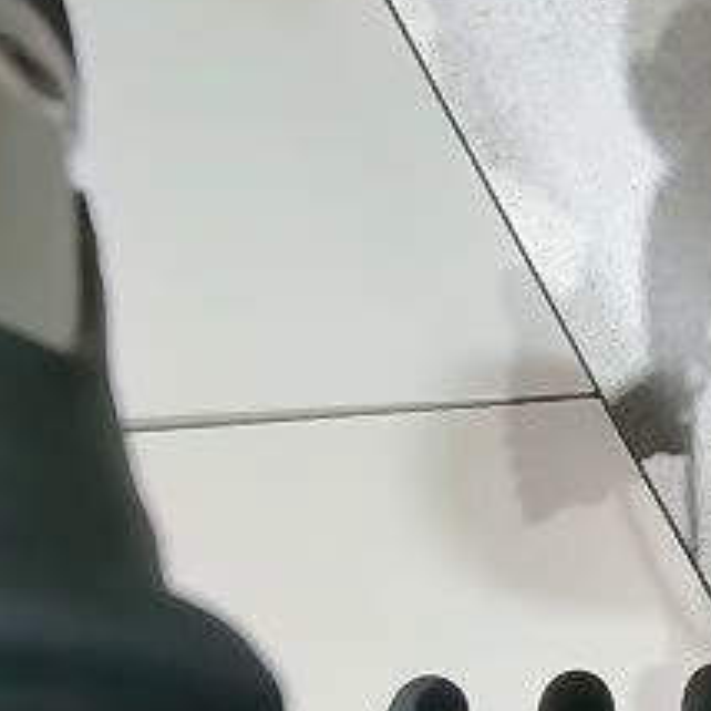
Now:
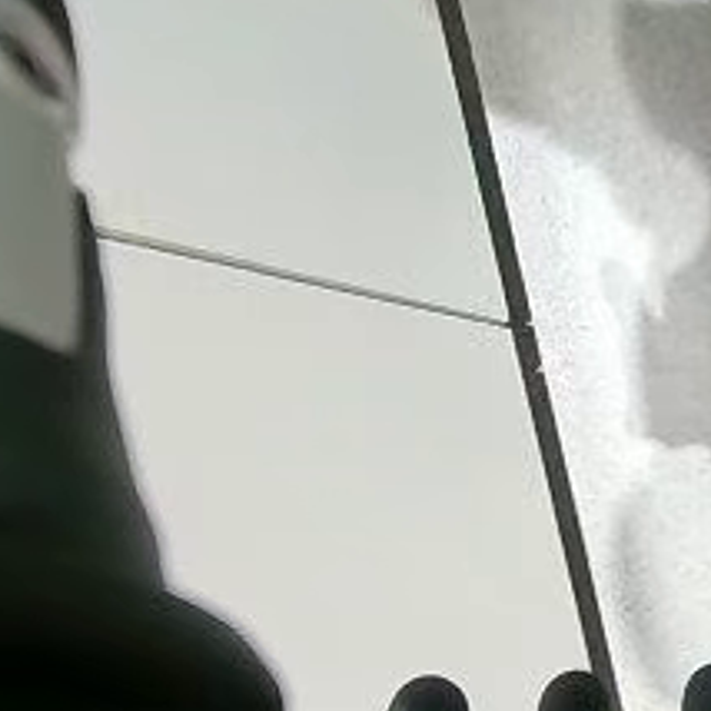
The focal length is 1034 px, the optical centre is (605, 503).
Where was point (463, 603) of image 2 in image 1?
[667, 680]
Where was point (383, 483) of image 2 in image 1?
[578, 585]
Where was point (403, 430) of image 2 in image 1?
[570, 528]
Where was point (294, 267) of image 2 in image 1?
[449, 402]
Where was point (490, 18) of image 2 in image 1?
[477, 104]
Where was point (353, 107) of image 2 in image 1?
[429, 232]
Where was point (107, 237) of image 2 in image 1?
[328, 426]
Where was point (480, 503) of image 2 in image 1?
[641, 577]
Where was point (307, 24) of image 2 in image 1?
[375, 166]
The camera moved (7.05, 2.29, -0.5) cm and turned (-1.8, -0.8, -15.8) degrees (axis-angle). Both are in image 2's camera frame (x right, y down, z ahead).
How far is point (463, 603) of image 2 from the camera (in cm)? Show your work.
In image 1: (667, 680)
Lens distortion: small
Without the rotation = (667, 680) rotated by (1.8, 0.8, 15.8) degrees = (635, 659)
Shift in x = 635 - 463 = 172 px
Pixels from centre = 635 - 605 = 30 px
Depth = (focal length * move right - pixels from centre * move ahead) / shift = (1034 * 7.05 - 30 * (-0.5)) / 172 = (7289.7 - (-15)) / 172 = 7304.7 / 172 = 42.5 cm
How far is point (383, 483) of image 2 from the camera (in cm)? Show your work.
In image 1: (578, 585)
Lens distortion: small
Without the rotation = (578, 585) rotated by (1.8, 0.8, 15.8) degrees = (575, 544)
Shift in x = 575 - 383 = 192 px
Pixels from centre = 575 - 605 = -30 px
Depth = (focal length * move right - pixels from centre * move ahead) / shift = (1034 * 7.05 - (-30) * (-0.5)) / 192 = (7289.7 - 15) / 192 = 7274.7 / 192 = 37.9 cm
